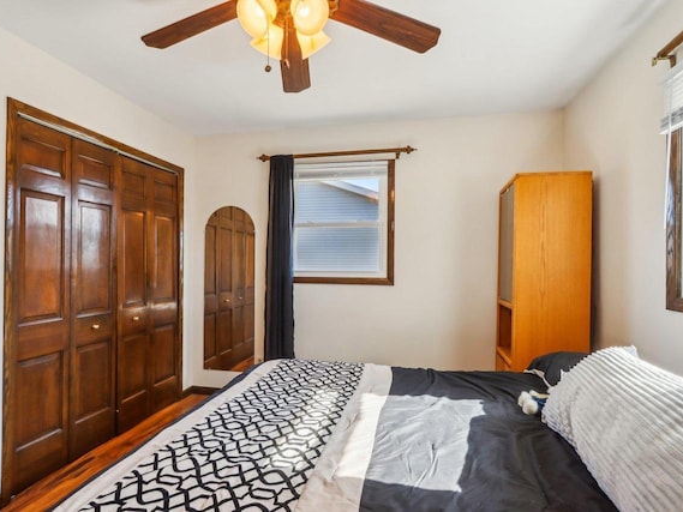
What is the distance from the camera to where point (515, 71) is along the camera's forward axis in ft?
7.74

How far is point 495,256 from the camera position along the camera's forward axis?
119 inches

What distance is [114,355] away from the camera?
8.52ft

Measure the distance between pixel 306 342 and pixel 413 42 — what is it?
2527mm

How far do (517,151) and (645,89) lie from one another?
1.12 meters

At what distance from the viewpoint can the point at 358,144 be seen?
3230mm

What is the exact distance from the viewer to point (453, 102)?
281 cm

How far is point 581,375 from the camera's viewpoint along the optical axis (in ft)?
4.40

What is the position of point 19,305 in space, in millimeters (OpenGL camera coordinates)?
(-1778, -271, -1953)

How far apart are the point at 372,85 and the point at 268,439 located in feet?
7.41

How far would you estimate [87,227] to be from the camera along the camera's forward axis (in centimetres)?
238

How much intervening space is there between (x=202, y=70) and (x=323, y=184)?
139 centimetres

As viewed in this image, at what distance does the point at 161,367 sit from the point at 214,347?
23.1 inches

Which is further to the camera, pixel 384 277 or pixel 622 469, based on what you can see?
pixel 384 277

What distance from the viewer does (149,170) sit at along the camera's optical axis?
2.94m

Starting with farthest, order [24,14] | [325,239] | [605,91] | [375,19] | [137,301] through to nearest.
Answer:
[325,239], [137,301], [605,91], [24,14], [375,19]

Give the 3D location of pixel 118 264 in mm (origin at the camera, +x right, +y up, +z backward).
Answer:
(-1639, -60, -2621)

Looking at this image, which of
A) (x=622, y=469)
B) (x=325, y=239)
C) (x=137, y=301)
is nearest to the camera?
(x=622, y=469)

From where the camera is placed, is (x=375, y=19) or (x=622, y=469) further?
(x=375, y=19)

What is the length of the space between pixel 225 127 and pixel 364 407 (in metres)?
2.77

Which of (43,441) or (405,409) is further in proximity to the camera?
(43,441)

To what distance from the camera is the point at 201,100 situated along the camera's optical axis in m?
2.72

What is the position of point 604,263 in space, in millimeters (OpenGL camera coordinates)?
(1582, -42, -2273)
